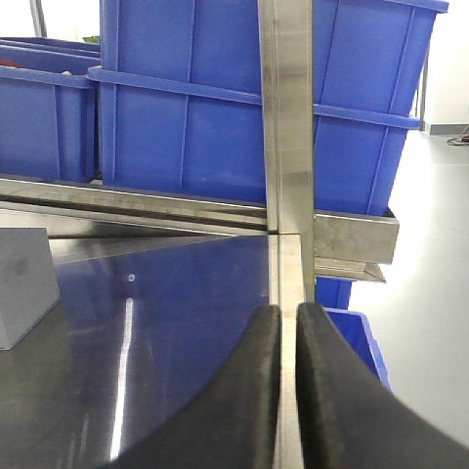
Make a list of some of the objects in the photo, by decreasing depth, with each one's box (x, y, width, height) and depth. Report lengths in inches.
1. blue plastic bin: [327, 310, 63, 79], 50.5 in
2. blue plastic bin: [90, 68, 329, 147], 28.3 in
3. blue plastic bin: [102, 0, 346, 115], 26.7 in

